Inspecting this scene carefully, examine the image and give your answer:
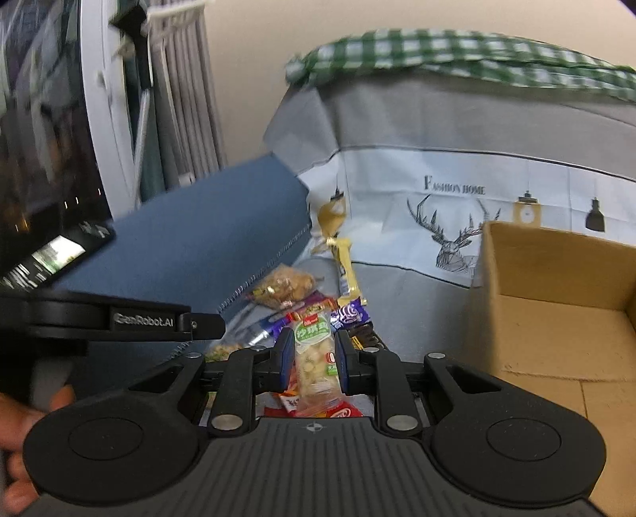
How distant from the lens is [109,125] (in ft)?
2.573

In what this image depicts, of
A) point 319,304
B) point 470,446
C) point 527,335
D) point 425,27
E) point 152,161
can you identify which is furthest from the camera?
point 152,161

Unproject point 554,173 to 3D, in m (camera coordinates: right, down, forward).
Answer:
(0.462, -0.179, 0.415)

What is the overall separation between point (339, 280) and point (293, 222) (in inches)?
6.20

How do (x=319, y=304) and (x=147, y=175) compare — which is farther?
(x=147, y=175)

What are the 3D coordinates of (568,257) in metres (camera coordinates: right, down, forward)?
(0.314, -0.012, 0.269)

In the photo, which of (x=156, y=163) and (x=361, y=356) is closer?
(x=361, y=356)

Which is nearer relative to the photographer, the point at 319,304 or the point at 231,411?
the point at 231,411

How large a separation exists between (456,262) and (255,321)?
337mm

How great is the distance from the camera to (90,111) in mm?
699

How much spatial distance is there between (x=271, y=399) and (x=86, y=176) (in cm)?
104.5

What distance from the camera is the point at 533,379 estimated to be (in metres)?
0.225

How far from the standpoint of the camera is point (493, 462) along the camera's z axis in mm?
39

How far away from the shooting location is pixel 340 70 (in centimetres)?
50.8

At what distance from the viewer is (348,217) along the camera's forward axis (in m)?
0.607

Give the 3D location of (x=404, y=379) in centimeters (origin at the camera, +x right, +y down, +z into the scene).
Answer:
(2.5, 3.2, 7.8)

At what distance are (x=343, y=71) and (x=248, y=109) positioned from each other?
463mm

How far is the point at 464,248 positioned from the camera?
495 millimetres

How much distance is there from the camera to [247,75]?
79.9cm

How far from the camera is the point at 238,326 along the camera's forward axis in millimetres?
394

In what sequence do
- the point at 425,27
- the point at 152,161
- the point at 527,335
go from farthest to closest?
the point at 152,161
the point at 425,27
the point at 527,335

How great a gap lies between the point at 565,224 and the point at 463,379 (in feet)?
1.842

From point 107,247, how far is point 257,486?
12.47 inches
